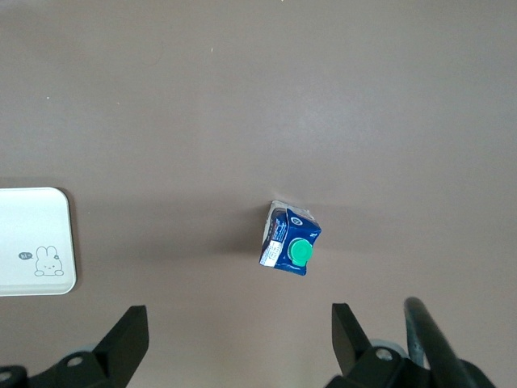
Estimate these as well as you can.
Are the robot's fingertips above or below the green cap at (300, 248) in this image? Below.
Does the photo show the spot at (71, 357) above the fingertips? No.
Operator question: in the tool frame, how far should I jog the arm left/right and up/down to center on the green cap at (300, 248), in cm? 6.7 centimeters right, 4.1 centimeters down.
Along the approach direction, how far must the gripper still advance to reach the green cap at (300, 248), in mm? 251 millimeters.
